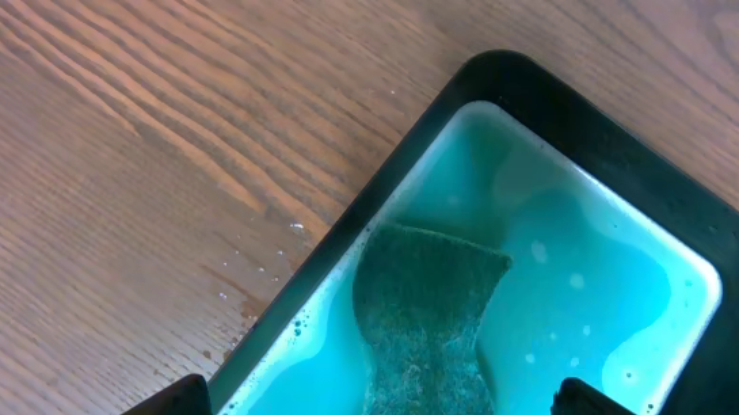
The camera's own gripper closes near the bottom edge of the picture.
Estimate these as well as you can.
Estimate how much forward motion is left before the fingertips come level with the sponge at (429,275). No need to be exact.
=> around 9 centimeters
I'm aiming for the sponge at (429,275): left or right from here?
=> right
